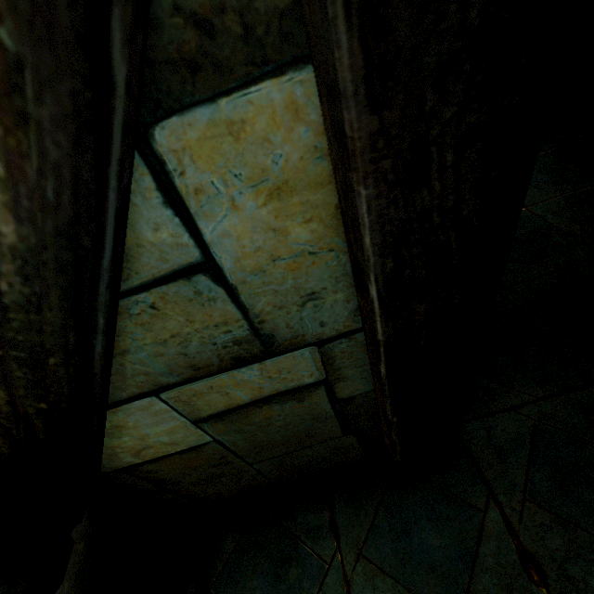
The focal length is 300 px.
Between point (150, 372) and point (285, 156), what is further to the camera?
point (150, 372)

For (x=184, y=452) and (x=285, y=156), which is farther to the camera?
(x=184, y=452)

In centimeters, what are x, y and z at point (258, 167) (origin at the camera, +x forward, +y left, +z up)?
(55, 7, 24)

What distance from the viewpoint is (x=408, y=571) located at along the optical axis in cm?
147

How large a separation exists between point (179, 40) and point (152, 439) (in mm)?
1255

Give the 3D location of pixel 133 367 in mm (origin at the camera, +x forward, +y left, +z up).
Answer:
(863, 476, -204)

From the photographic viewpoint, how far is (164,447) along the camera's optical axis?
1.23 metres

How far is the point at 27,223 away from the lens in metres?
0.52

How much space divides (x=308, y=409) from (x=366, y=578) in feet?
3.36

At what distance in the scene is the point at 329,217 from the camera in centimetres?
65

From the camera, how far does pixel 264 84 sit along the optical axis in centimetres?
47

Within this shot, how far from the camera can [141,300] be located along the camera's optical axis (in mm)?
708

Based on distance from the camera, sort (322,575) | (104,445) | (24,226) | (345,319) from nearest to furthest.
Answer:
(24,226) → (345,319) → (104,445) → (322,575)

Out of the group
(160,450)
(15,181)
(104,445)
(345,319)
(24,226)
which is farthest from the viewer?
(160,450)

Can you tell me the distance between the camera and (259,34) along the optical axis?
0.43 meters

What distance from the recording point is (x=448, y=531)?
60.2 inches

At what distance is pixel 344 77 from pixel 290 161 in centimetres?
17

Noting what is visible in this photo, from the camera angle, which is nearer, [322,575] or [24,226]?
[24,226]

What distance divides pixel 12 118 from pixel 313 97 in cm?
44

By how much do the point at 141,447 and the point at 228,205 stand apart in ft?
3.64

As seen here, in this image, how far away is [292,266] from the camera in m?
0.72

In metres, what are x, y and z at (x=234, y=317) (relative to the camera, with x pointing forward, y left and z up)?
(0.80, 0.17, -0.06)

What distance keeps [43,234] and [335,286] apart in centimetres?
62
